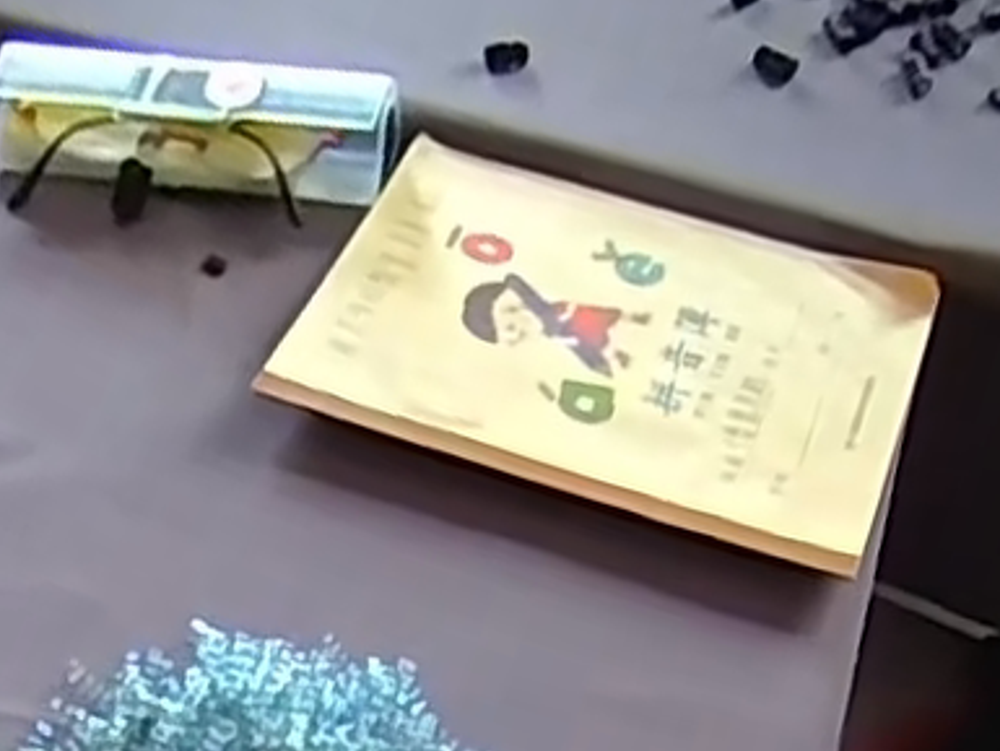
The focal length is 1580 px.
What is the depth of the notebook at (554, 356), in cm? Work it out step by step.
Endpoints: (336, 261), (904, 434)
Actual size: about 20.9 cm
Apparent size = sqrt((904 - 336)^2 + (434 - 261)^2) = 594 px
Distance from the camera = focal length * actual size / apparent size = 1580 * 20.9 / 594 = 55.6 cm
